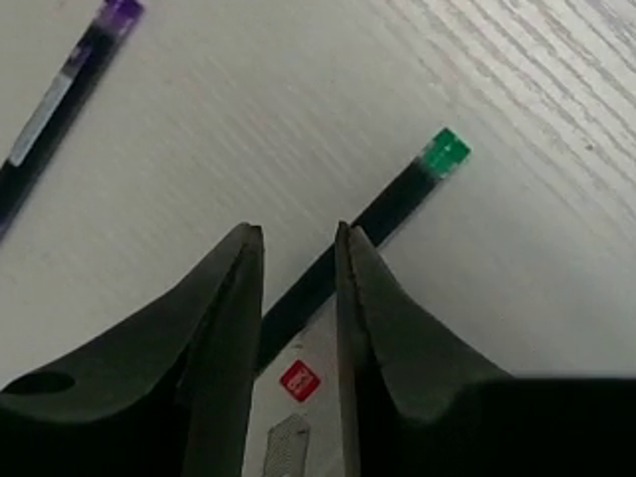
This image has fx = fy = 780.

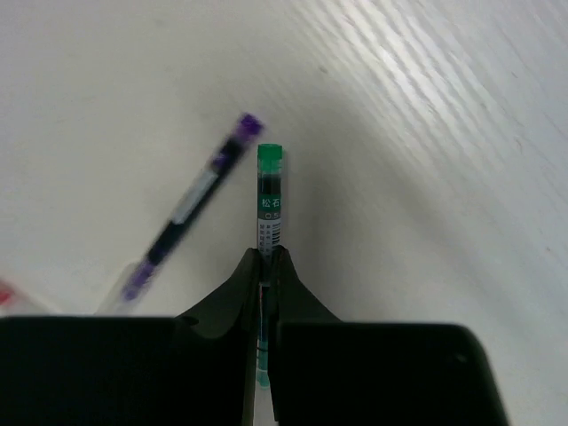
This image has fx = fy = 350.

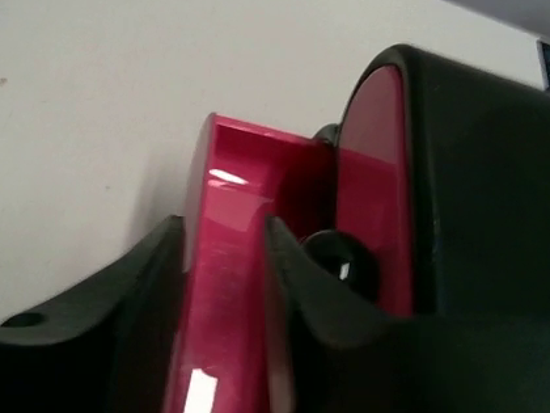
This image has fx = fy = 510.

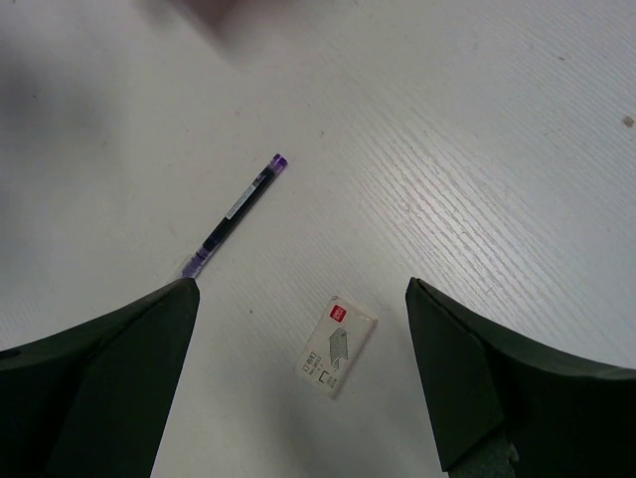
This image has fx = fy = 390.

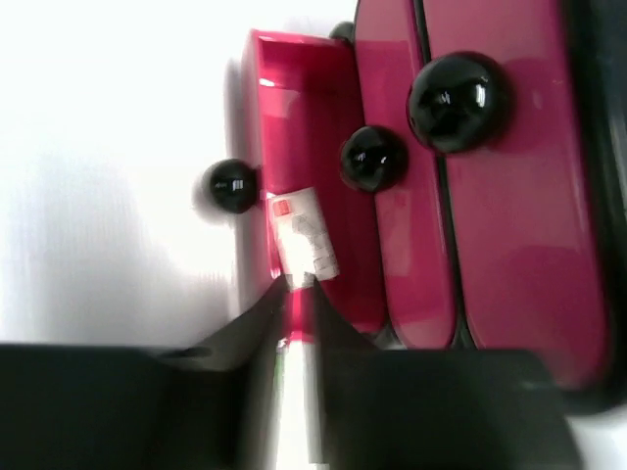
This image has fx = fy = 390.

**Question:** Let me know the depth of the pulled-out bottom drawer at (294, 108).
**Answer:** 24.0 cm

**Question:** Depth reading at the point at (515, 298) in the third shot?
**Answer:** 14.8 cm

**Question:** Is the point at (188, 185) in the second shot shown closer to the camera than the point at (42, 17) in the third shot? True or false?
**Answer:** true

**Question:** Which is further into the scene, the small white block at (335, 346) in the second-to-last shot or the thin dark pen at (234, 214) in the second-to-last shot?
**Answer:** the thin dark pen

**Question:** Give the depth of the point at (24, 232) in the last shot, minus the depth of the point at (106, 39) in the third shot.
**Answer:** -15.5 cm

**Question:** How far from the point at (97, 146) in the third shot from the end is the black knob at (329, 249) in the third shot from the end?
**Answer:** 21.2 cm

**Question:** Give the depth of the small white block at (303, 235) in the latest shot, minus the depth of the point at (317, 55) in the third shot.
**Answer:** -20.8 cm

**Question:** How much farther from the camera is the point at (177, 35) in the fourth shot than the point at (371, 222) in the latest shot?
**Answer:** 9.3 cm

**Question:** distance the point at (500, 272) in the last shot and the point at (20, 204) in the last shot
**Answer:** 23.8 cm

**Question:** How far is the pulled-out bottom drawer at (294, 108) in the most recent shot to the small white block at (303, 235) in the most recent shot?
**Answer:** 8.4 cm

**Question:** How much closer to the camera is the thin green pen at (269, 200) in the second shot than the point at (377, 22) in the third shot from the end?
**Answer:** 33.5 cm

